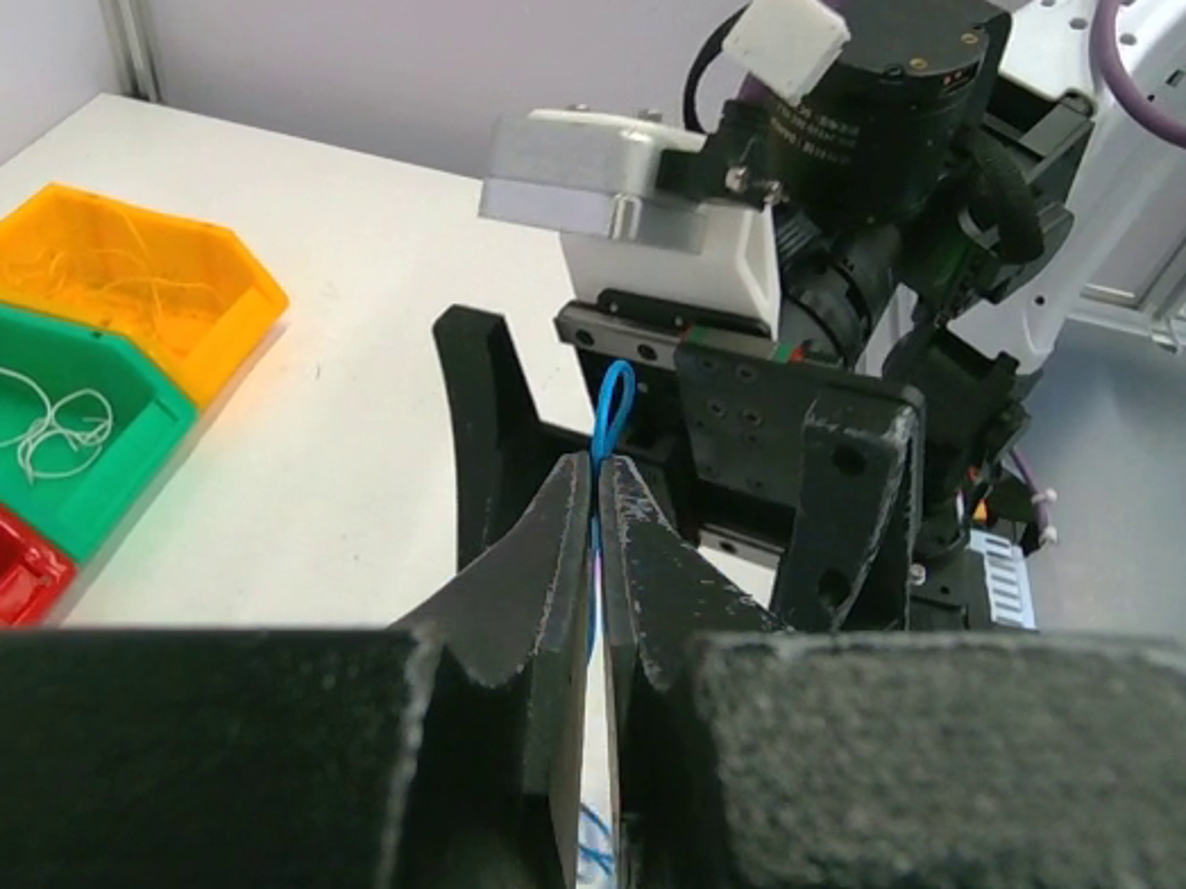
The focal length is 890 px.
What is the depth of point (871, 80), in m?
0.219
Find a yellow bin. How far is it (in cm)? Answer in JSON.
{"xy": [162, 280], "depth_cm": 65.0}
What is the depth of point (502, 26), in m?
0.791
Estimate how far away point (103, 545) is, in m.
0.518
